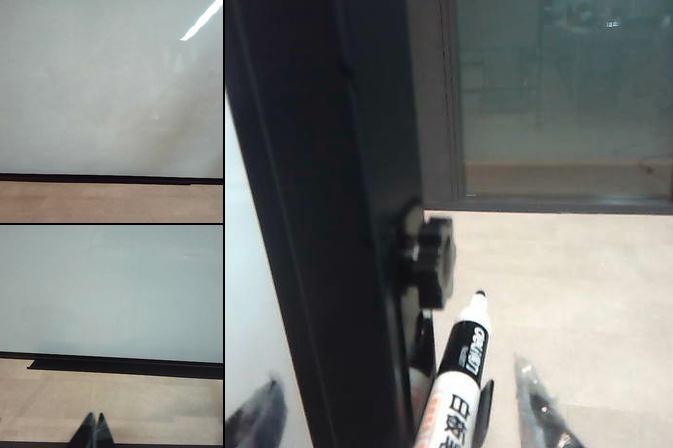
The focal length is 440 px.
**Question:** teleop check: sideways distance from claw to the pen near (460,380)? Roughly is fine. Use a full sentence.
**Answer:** Seen from the wrist camera, the pen near (460,380) is offset from the fingertips by 14 mm to the right.

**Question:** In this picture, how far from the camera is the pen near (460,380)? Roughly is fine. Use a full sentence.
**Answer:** Seen from the camera, the pen near (460,380) lies at a depth of 138 mm.

